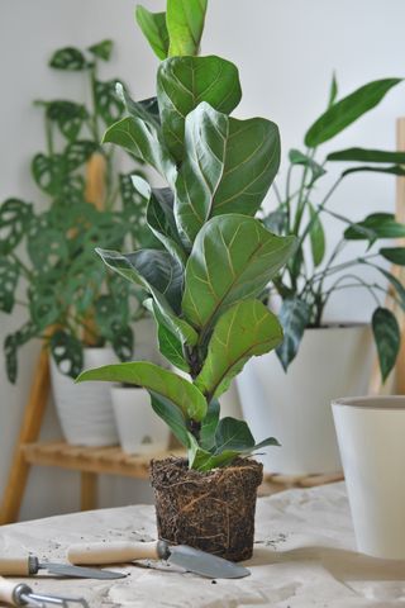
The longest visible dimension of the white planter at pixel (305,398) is 1 foot.
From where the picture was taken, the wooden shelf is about 11 feet away.
